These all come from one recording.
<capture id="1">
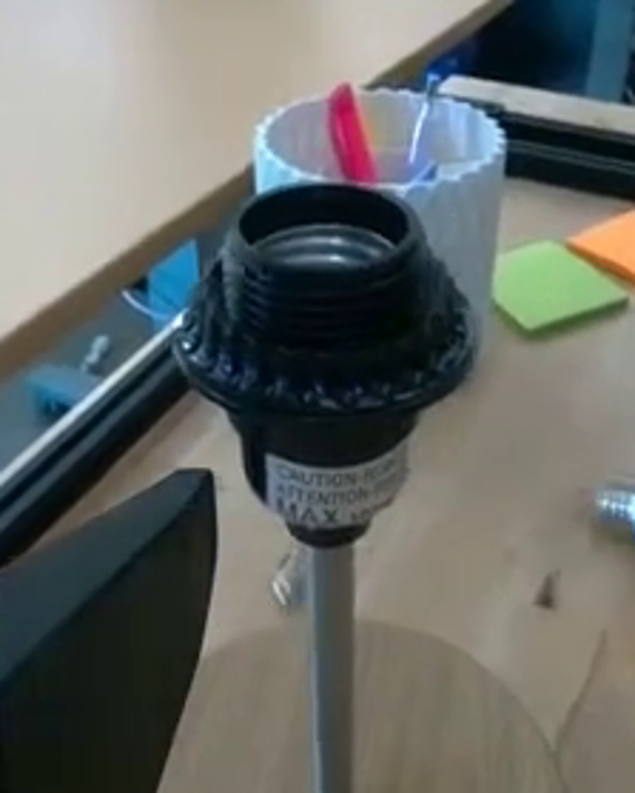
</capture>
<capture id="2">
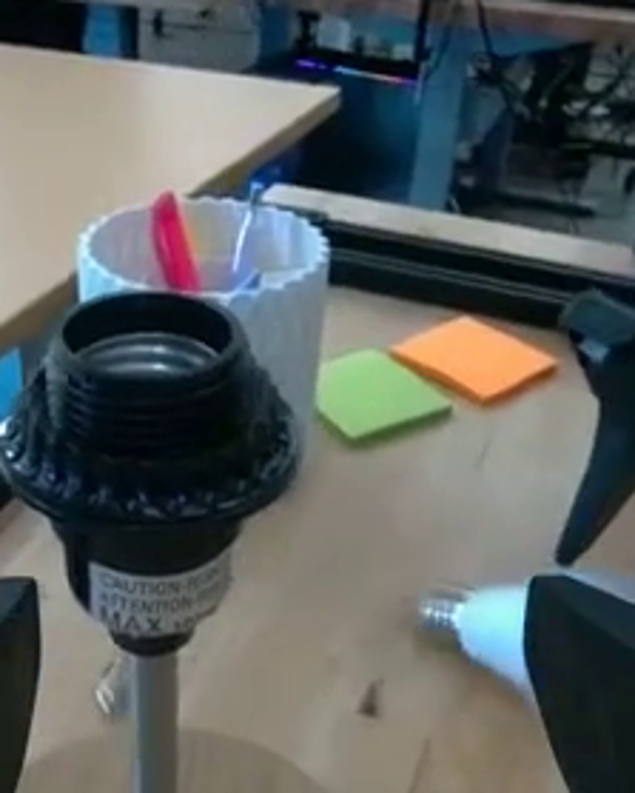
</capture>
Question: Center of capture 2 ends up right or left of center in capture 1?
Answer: Right

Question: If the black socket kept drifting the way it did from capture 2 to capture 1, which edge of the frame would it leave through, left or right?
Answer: Right

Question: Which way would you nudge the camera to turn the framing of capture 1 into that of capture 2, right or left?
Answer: Right

